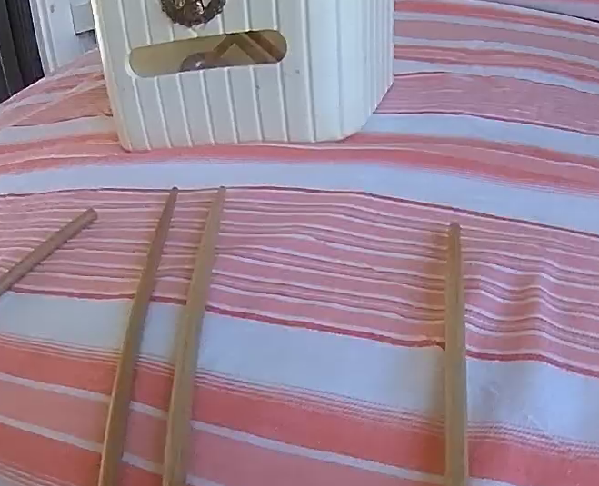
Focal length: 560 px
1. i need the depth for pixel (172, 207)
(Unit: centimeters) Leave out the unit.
26.5
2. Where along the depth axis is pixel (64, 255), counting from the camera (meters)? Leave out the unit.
0.253
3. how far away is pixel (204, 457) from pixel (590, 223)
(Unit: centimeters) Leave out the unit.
17.7
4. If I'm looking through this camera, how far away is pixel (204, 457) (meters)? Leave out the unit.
0.145
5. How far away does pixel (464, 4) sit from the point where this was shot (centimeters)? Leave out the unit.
59.3
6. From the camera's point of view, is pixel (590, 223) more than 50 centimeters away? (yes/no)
no
